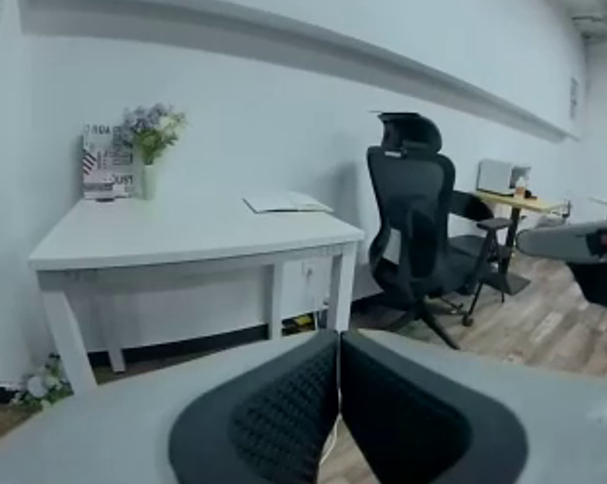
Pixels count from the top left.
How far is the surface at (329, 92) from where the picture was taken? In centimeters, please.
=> The depth is 127.8 centimeters.
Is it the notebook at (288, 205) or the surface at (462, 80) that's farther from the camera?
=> Probably the surface at (462, 80).
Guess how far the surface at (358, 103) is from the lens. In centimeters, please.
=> Roughly 136.9 centimeters from the viewpoint.
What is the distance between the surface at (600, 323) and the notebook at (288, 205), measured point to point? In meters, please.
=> 2.253 meters or so.
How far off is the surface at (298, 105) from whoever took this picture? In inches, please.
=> Around 48.5 inches.
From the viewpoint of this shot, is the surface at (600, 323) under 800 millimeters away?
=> no
